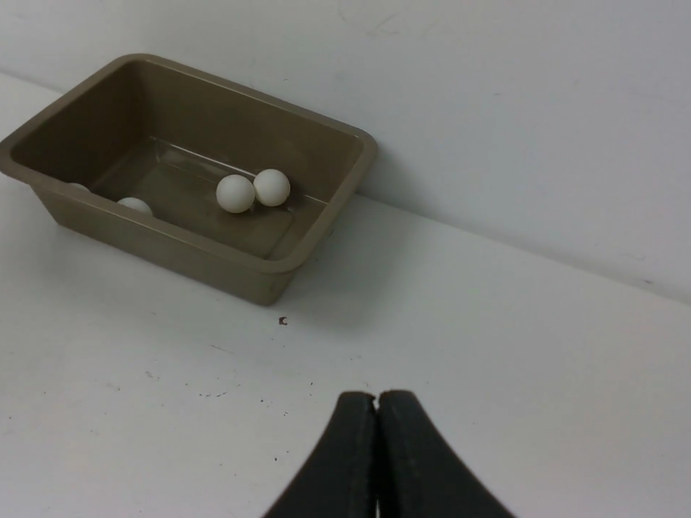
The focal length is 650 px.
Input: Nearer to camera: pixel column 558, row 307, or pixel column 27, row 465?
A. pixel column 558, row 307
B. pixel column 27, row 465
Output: B
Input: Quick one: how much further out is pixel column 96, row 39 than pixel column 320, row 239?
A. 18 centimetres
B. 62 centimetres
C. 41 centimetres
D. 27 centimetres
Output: A
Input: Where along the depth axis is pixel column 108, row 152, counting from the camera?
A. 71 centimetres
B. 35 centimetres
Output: A
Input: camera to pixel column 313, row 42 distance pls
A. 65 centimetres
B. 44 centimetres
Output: A
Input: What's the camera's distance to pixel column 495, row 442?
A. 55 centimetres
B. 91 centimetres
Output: A
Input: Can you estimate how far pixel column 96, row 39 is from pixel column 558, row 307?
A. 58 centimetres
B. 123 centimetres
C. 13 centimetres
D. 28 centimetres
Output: A
